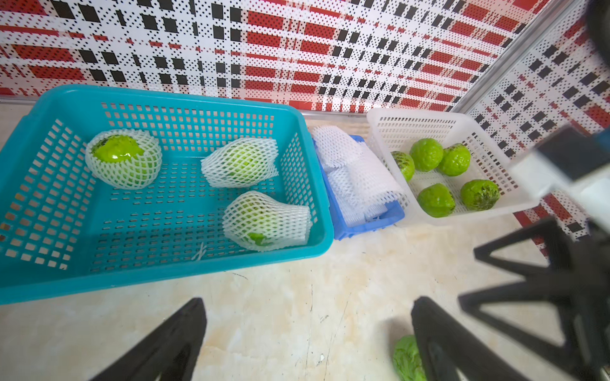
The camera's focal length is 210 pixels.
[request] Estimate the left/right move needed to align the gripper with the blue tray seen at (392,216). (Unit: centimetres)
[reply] Right 16.0 cm.
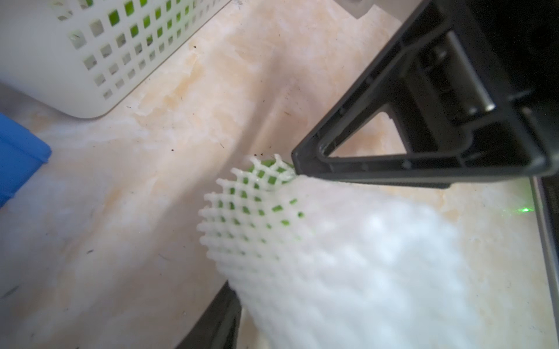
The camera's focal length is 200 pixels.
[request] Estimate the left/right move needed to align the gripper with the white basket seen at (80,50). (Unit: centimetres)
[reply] Left 10.0 cm.
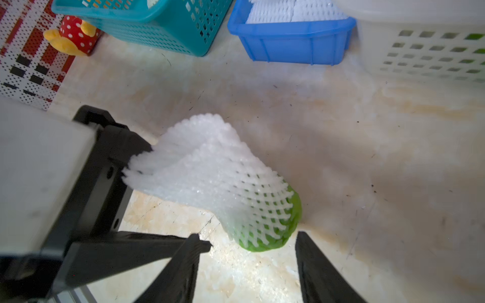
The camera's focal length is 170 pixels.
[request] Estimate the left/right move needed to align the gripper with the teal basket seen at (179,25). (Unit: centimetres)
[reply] Left 8.6 cm.
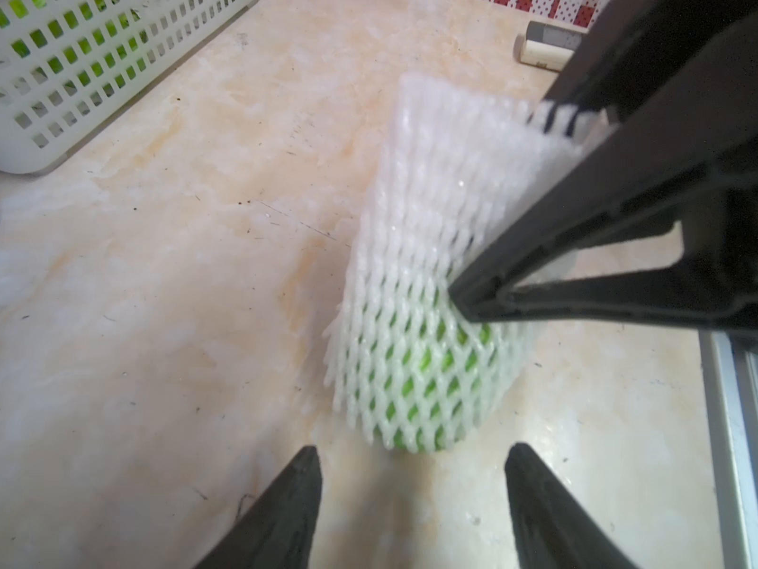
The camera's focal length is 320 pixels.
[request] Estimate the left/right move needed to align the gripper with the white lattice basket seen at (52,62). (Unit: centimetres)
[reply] Left 20.3 cm.
